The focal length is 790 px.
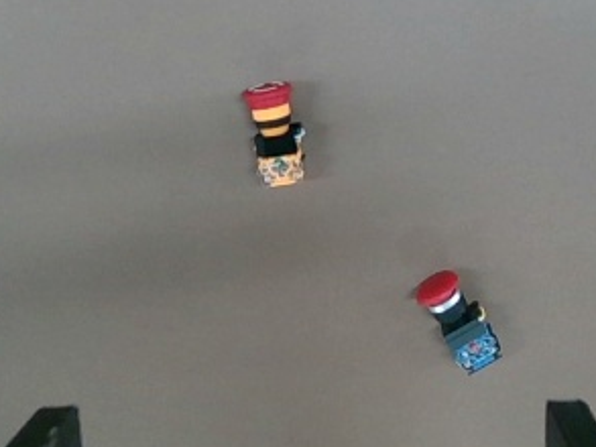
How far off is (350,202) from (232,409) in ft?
0.689

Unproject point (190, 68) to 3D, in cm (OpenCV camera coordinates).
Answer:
(-8.4, -12.3, 62.0)

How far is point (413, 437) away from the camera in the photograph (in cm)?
69.1

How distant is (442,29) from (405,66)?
40 millimetres

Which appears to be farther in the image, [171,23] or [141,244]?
[141,244]

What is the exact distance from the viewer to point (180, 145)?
2.095ft

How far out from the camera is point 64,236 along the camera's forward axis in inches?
26.46

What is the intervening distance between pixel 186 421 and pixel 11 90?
0.314 m

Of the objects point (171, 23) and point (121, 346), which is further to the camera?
point (121, 346)

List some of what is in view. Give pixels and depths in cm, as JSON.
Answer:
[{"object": "red-capped push button", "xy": [456, 320], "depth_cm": 63.0}]

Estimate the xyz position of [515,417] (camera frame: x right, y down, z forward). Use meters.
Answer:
(0.185, 0.164, 0.676)

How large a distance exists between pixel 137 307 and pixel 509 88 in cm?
35.6

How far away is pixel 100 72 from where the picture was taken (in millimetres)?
629

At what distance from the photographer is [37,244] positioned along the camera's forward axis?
0.677 m

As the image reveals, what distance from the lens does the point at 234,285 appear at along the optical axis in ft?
2.193

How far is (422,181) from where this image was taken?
24.66 inches

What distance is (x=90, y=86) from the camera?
63.3 centimetres

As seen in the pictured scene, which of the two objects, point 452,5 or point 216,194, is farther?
point 216,194
